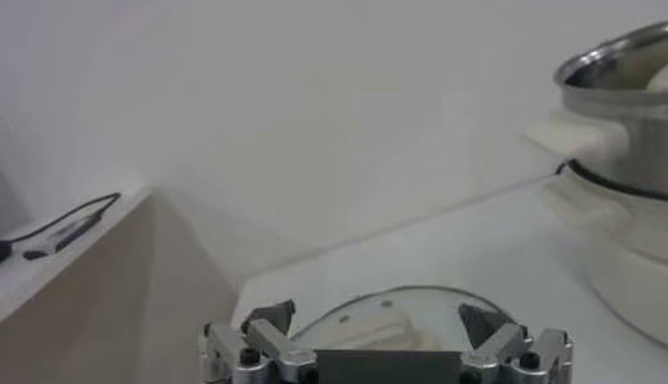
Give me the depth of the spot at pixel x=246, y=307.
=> 631 mm
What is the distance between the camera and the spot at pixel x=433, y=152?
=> 656 mm
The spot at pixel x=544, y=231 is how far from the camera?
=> 534 mm
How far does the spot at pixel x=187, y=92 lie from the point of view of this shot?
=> 632 mm
